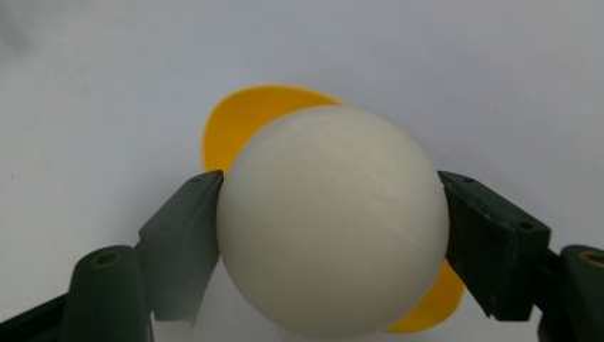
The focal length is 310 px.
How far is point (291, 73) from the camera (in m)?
0.207
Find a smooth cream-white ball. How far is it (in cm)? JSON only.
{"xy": [334, 214], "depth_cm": 7.1}
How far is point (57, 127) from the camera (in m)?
0.214
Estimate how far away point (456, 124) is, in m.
0.186
